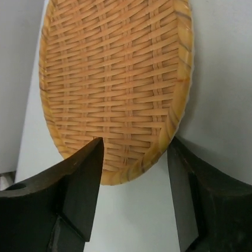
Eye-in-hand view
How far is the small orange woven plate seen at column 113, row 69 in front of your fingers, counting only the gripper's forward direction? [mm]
Looks like 50 mm.
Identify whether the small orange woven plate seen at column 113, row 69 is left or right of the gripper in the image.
Left!
